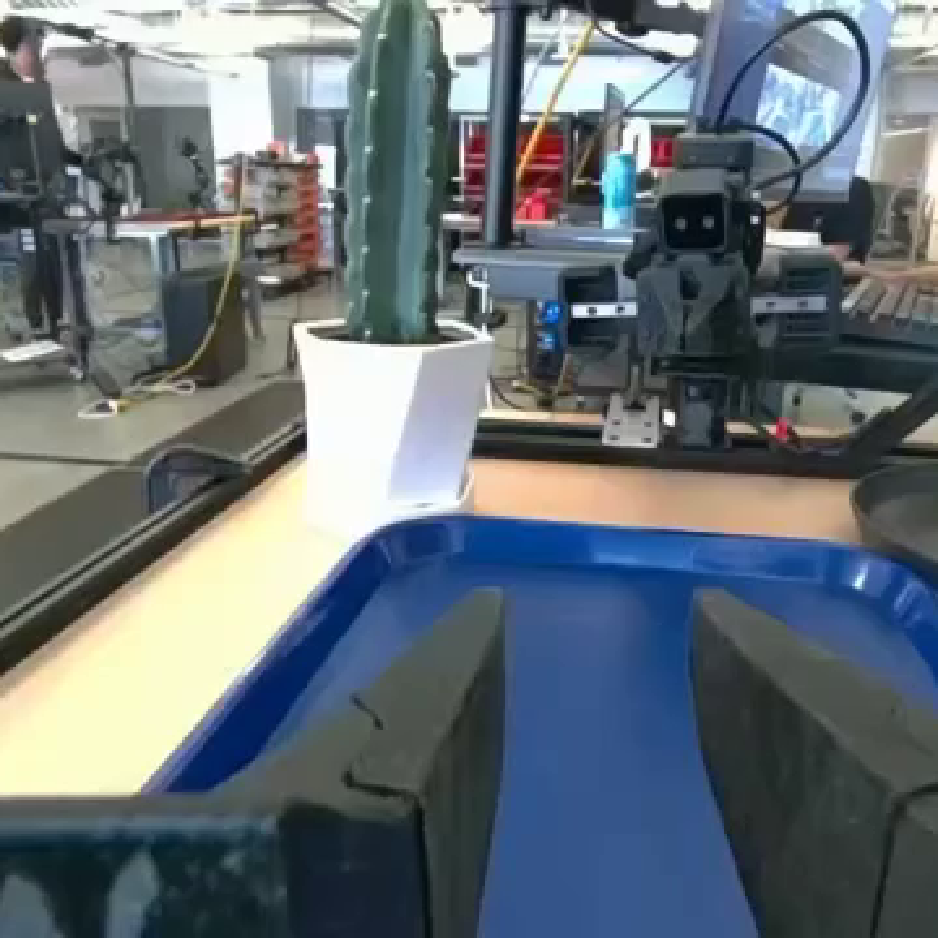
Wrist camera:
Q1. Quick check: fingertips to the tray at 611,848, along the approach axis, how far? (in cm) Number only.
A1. 16.3

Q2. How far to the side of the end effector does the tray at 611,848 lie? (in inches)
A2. right: 0.9

